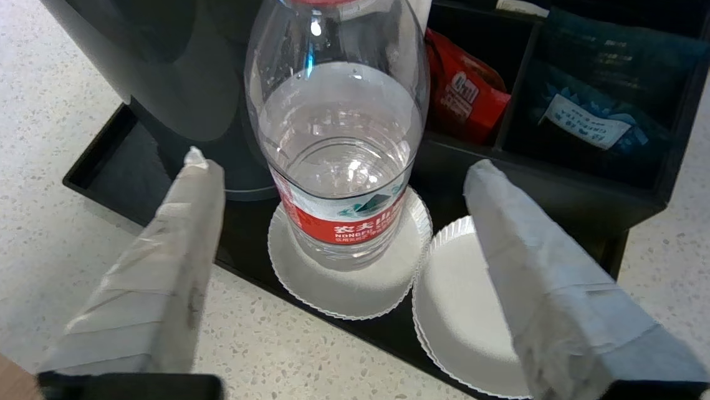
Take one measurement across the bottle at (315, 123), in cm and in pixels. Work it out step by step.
Actual span ≈ 6.2 cm
Edge pixels: (252, 123), (424, 123)
Span in pixels = 424 - 252 = 172 px
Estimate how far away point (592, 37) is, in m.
0.21
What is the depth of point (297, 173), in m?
0.15
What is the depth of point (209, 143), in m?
0.22
